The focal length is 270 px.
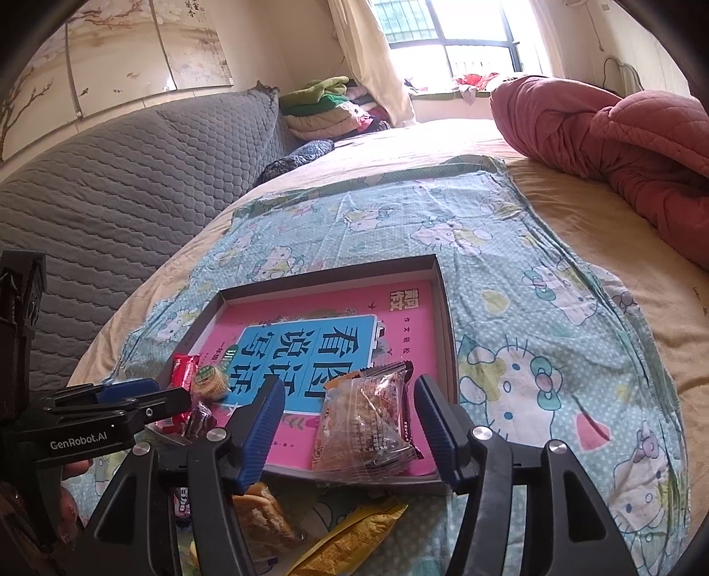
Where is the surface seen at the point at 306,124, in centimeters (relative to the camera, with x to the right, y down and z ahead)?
(-30.2, -125.1, 150.8)

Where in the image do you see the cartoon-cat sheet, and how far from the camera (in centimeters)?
(531, 377), 17.7 centimeters

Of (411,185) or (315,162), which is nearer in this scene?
(411,185)

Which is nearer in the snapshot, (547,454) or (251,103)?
(547,454)

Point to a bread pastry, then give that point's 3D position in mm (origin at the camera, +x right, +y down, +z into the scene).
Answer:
(262,509), at (-54, 119, 125)

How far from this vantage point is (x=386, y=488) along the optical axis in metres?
0.126

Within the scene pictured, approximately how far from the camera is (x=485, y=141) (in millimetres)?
738

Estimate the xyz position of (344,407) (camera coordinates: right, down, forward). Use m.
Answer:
(-0.004, 0.055, 0.147)

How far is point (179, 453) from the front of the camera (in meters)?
0.068

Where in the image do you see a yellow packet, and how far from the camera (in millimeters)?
(354, 532), 111 millimeters

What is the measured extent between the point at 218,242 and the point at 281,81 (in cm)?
184.2

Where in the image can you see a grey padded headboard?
(111, 186)

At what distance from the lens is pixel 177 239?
2.424 feet

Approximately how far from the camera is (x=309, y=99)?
138.7cm

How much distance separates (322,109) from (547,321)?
1.852m

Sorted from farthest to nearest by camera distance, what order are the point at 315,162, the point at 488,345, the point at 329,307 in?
the point at 315,162 > the point at 329,307 > the point at 488,345

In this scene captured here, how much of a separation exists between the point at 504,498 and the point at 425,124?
171.6cm

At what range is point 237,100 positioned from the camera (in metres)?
1.064

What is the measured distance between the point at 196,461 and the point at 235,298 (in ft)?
1.096

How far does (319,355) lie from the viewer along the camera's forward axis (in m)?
0.254

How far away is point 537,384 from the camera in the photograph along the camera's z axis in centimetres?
17.1
